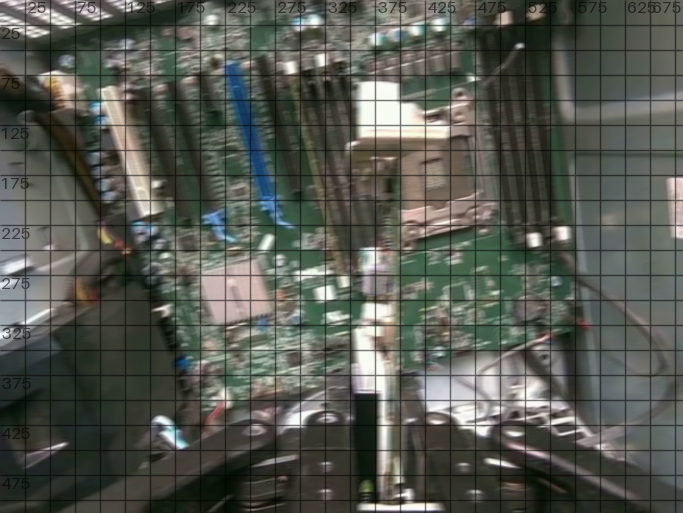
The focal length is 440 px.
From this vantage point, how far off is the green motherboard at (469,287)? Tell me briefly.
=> 12.9 inches, roughly.
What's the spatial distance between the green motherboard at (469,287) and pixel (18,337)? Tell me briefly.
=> About 11.0 inches.
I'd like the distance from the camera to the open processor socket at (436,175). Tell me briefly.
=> Close to 12.0 inches.
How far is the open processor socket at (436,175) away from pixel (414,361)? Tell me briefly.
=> About 5.6 inches, straight-line.
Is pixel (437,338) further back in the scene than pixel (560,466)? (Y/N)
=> Y
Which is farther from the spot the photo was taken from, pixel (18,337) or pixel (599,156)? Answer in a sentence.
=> Pixel (599,156) is farther.
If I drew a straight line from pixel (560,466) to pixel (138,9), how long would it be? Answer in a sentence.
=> The distance is about 12.5 inches.
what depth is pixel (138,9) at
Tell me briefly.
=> Roughly 10.7 inches from the viewpoint.
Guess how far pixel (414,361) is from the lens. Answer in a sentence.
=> Pixel (414,361) sits about 13.4 inches away.
